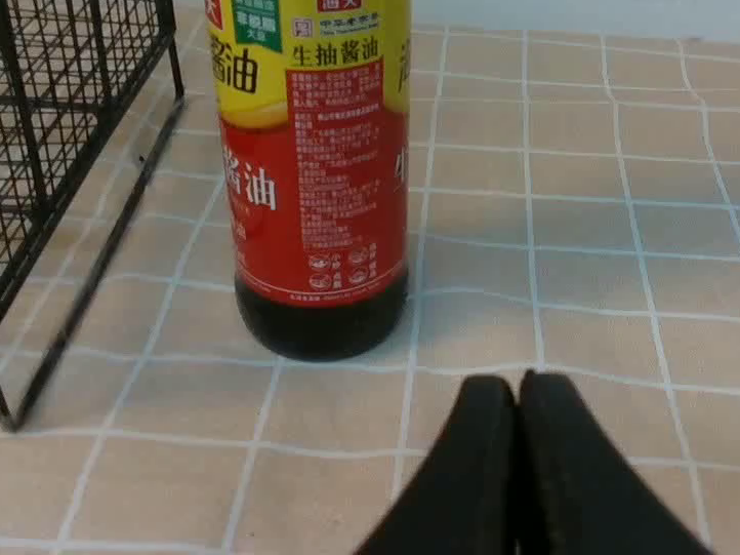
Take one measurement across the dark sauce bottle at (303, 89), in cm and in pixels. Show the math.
True size ~ 6.3 cm
Endpoints: (215, 89), (408, 89)
Size in the image = 408 - 215 = 193 px
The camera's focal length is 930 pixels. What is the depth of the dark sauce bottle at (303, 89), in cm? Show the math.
Depth = focal length * true size / size in the image = 930 * 6.3 / 193 = 30.4 cm
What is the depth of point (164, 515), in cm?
31.4
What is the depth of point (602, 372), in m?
0.379
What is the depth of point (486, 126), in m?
0.532
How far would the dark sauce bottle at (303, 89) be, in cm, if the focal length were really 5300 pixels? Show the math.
Depth = focal length * true size / size in the image = 5300 * 6.3 / 193 = 173.0 cm
